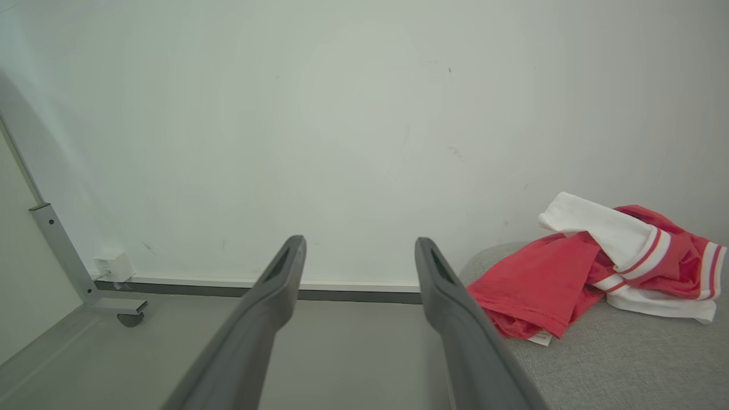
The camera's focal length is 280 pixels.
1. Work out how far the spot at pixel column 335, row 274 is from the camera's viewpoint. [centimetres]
Approx. 79.5 centimetres
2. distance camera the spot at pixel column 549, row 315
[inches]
Approx. 10.0 inches
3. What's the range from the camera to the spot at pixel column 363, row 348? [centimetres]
Approx. 68.4 centimetres
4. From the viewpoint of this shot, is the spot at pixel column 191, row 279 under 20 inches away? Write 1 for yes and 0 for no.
0
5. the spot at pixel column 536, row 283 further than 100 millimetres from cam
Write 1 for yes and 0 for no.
1
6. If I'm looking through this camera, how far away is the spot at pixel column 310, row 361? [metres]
Approx. 0.660 metres
